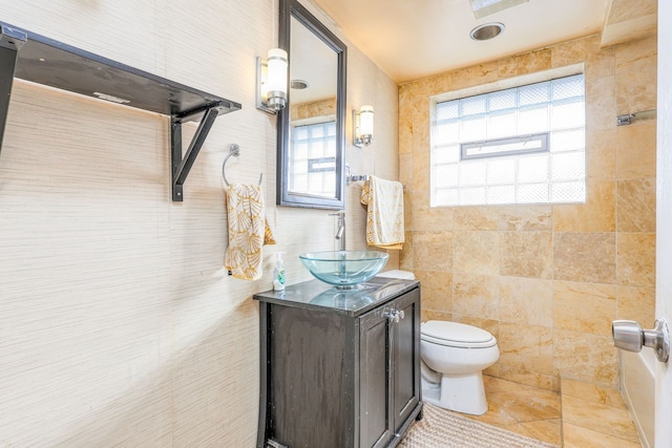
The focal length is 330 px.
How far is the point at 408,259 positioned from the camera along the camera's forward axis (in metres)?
2.72

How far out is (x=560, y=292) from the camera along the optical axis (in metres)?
2.18

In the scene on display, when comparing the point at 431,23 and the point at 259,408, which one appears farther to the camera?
the point at 431,23

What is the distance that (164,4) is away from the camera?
3.59 feet

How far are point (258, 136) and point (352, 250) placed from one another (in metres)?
0.98

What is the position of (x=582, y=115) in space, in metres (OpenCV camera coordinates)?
(1.65, -0.72, 2.20)

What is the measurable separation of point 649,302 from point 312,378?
202 centimetres

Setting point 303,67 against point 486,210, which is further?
point 486,210

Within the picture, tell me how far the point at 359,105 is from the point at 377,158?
0.42 m

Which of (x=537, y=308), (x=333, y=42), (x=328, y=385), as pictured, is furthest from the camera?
(x=537, y=308)

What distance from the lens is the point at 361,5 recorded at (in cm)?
183

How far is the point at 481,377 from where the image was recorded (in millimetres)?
2000

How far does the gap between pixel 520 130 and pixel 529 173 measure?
1.08ft

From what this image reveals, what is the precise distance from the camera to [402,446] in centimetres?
164

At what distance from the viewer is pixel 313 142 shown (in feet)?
5.78

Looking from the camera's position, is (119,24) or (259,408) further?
(259,408)

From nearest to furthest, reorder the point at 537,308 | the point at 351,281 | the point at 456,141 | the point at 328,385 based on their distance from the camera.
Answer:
the point at 328,385, the point at 351,281, the point at 537,308, the point at 456,141

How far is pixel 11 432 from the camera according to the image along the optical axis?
0.78 meters

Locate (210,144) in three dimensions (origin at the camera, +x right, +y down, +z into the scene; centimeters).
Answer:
(-48, -30, 125)

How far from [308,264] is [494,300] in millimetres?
1597

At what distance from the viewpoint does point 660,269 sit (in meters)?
0.58

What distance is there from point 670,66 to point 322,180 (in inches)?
57.2

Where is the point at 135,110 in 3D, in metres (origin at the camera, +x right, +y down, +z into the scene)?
(-0.63, -0.36, 1.04)
